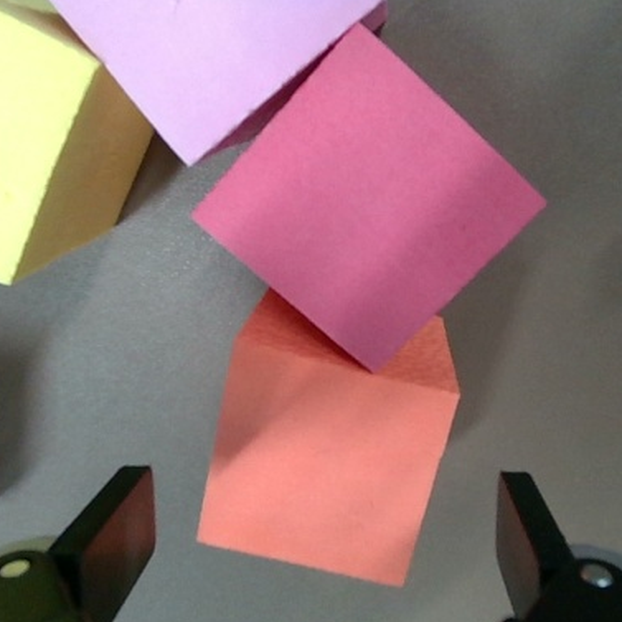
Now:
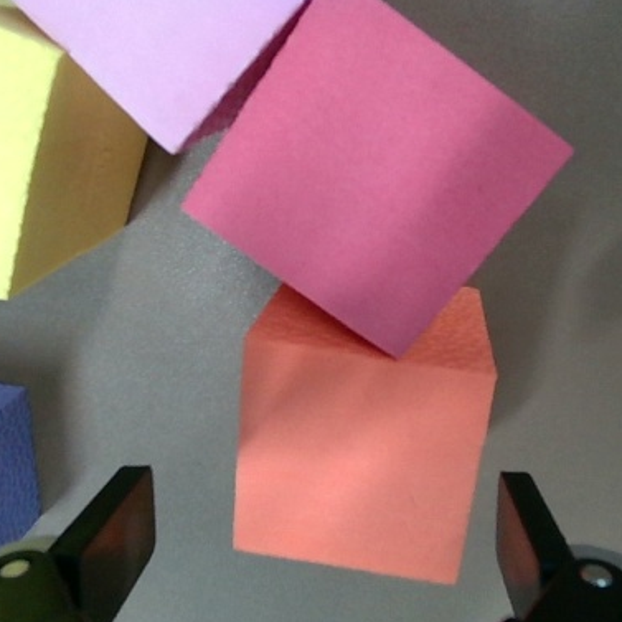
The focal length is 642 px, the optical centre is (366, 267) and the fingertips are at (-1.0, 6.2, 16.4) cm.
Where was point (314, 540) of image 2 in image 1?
[275, 538]
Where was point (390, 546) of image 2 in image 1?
[346, 548]
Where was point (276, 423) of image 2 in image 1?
[253, 427]
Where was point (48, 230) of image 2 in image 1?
[56, 223]
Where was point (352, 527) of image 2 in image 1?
[313, 527]
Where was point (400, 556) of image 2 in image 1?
[354, 558]
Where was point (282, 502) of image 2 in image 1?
[250, 501]
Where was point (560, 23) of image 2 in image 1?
[537, 88]
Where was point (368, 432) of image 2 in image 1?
[339, 439]
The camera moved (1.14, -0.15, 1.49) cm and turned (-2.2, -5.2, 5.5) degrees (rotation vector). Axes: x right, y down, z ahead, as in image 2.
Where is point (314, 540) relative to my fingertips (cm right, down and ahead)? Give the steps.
Match in image 1: (275, 538)
Lens distortion: small
With the camera's turn undone = (275, 538) rotated by (2.2, 5.2, -5.5) degrees = (359, 512)
Disparity in x = 359 - 314 = 45 px
Pixels from centre = 359 - 366 = -7 px
Depth = (focal length × move right - pixels from centre × move ahead) / disparity = (642 × 1.14 - (-7) × 1.49) / 45 = (731.88 - (-10.43)) / 45 = 742.31 / 45 = 16.5 cm
Right of the camera = (x - centre x) × depth / focal length = (314 - 366) × 16.5 / 642 = -1.3 cm
Down from the camera = (y - centre y) × depth / focal length = (540 - 267) × 16.5 / 642 = 7.0 cm
Offset = (right, down, depth) - fingertips = (-1.3, 7.0, 16.5) - (-1.0, 6.2, 16.4) = (-0.3, 0.8, 0.1) cm
Between the fingers? yes
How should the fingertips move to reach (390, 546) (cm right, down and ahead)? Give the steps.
Match in image 1: (346, 548)
Lens distortion: small
With the camera's turn undone = (346, 548) rotated by (2.2, 5.2, -5.5) degrees = (430, 518)
Disparity in x = 430 - 390 = 40 px
Pixels from centre = 430 - 366 = 64 px
Depth = (focal length × move right - pixels from centre × move ahead) / disparity = (642 × 1.14 - 64 × 1.49) / 40 = (731.88 - 95.36) / 40 = 636.52 / 40 = 15.9 cm
Right of the camera = (x - centre x) × depth / focal length = (390 - 366) × 15.9 / 642 = 0.6 cm
Down from the camera = (y - centre y) × depth / focal length = (546 - 267) × 15.9 / 642 = 6.9 cm
Offset = (right, down, depth) - fingertips = (0.6, 6.9, 15.9) - (-1.0, 6.2, 16.4) = (1.6, 0.7, -0.5) cm
Between the fingers? yes
